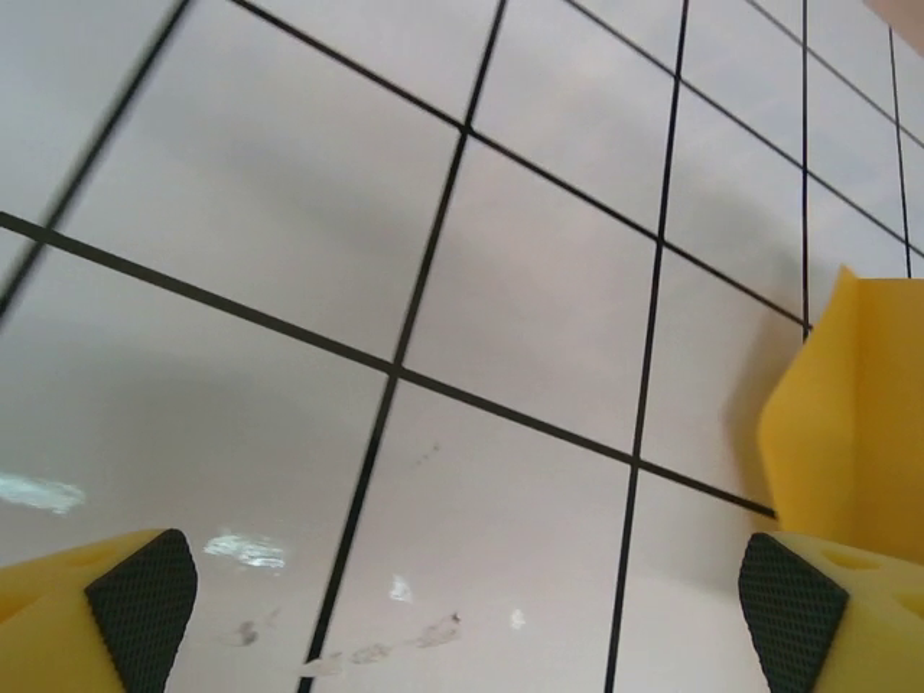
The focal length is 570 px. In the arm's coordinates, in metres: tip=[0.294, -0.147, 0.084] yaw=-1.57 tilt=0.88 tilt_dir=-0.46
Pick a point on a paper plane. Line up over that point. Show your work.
Paper plane: at (852, 419)
Where the gripper would land: (335, 544)
Error right in the image ≈ 0.228 m
Error up in the image ≈ 0.051 m
Image right, in the arm's axes = (cos(yaw), sin(yaw)) = (cos(-1.57), sin(-1.57)) = (0.001, -1.000)
Image up, in the arm's axes = (-sin(yaw), cos(yaw)) = (1.000, 0.001)
Move = error right × image right + error up × image up = 0.228 × (0.001, -1.000) + 0.051 × (1.000, 0.001) = (0.051, -0.228) m
Goal = tip + move = (0.294, -0.147) + (0.051, -0.228) = (0.345, -0.375) m
Distance to move = √(0.051² + (-0.228)²) = 0.234 m
Lined up before the move (within 0.02 m)? 0.234 ≥ 0.02, so no
